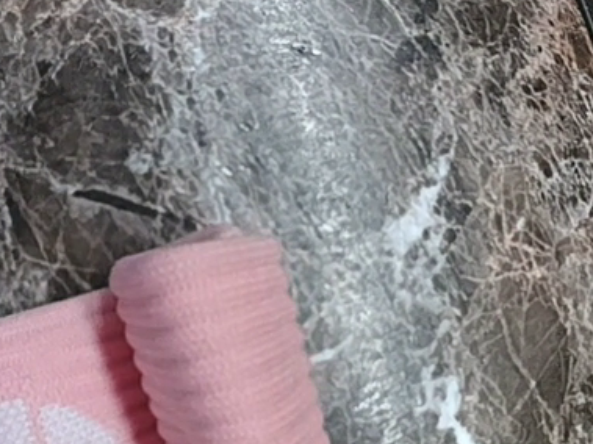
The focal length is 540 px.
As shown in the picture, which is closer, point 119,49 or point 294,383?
point 294,383

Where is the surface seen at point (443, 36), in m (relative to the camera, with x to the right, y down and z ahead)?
(0.037, -0.047, 0.128)

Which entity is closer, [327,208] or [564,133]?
[327,208]

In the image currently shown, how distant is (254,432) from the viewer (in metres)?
0.072

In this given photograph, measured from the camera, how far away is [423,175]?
0.121m

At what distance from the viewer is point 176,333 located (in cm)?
7.4

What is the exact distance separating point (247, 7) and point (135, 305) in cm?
7.2

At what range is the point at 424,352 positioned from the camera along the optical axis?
116 mm

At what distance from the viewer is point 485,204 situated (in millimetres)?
125

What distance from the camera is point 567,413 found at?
0.126m

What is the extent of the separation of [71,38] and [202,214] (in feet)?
0.156

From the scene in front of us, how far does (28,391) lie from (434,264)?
89 millimetres

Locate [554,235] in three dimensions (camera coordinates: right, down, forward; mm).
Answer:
(68, 3, 131)

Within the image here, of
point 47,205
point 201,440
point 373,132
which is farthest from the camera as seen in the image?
point 373,132

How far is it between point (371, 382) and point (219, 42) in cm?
8.0

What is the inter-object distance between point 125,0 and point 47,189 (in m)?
0.044

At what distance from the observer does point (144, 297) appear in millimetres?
78

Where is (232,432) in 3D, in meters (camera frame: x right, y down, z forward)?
(-0.009, 0.030, 0.072)

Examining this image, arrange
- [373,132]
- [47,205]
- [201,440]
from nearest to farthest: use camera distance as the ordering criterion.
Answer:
[201,440] → [47,205] → [373,132]

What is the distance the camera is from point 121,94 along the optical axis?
0.104 metres

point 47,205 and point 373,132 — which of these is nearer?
point 47,205

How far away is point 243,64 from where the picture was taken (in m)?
0.112

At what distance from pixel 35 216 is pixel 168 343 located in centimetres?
4.3
